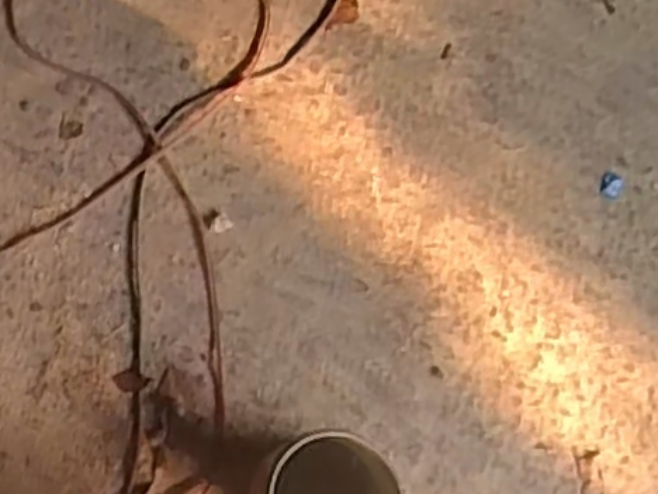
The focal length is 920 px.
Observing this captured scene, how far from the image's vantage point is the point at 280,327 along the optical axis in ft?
4.892

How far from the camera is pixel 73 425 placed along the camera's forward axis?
135.8 cm

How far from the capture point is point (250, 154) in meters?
1.566

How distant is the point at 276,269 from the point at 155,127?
0.315 meters

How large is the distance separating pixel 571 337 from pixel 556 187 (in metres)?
0.261

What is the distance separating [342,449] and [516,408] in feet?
1.212

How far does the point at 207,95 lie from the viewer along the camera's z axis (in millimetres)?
1559

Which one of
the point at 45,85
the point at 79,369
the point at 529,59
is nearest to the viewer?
the point at 79,369

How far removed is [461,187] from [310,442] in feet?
1.854

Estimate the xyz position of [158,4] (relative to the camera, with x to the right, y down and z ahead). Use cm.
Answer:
(-31.1, -44.3, 163.1)

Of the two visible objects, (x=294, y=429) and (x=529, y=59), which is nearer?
(x=294, y=429)

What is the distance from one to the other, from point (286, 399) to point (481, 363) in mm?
322

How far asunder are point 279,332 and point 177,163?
0.329 metres

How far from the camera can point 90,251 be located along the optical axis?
1.452 m

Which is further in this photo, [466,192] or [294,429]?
[466,192]

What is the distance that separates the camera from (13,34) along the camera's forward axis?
1573 mm

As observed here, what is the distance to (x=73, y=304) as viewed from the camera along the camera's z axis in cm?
141.9

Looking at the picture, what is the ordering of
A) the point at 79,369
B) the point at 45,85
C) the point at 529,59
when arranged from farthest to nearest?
the point at 529,59 → the point at 45,85 → the point at 79,369

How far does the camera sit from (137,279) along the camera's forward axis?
146.1 centimetres

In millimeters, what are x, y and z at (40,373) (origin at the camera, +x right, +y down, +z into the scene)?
(-444, 196, 1368)

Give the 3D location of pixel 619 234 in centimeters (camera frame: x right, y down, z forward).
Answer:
(49.1, -2.5, 169.1)

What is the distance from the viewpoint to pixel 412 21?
5.606 feet
